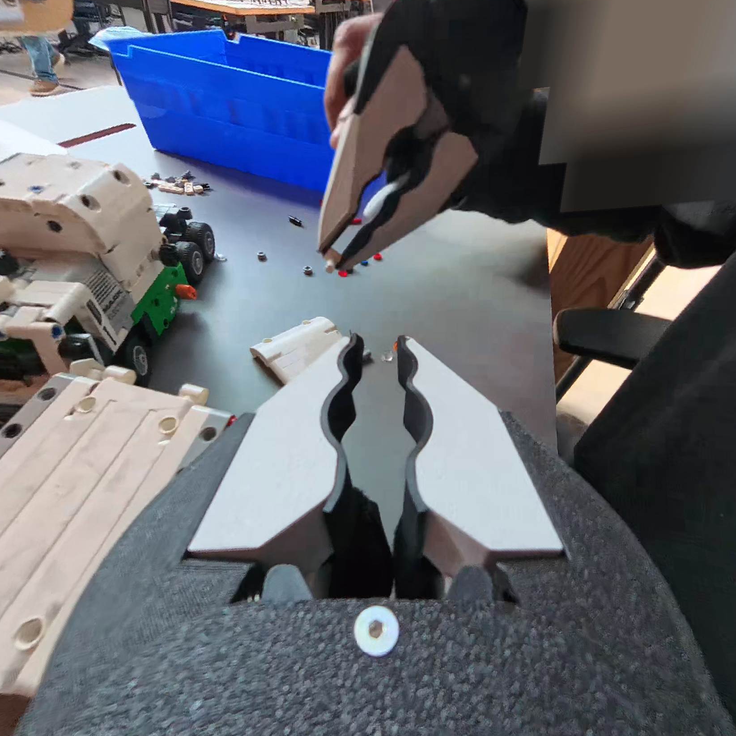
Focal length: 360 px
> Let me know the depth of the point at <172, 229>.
31.1 centimetres.
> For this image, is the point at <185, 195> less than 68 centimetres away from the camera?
Yes.
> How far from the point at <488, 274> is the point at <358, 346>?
26.5 centimetres.
